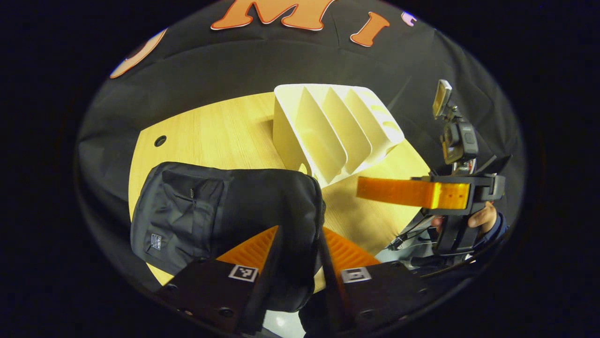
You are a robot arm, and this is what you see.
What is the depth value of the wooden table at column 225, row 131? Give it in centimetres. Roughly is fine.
roughly 40 cm
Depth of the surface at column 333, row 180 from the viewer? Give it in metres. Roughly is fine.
roughly 0.38 m
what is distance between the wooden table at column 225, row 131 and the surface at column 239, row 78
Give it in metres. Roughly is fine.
roughly 0.23 m
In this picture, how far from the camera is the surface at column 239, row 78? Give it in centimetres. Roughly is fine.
roughly 40 cm
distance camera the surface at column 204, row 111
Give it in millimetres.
roughly 417 mm
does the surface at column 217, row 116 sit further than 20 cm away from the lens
yes
